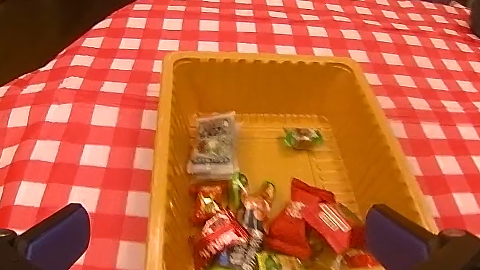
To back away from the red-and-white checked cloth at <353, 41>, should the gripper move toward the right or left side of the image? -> left
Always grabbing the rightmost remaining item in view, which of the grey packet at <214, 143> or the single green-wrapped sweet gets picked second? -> the grey packet
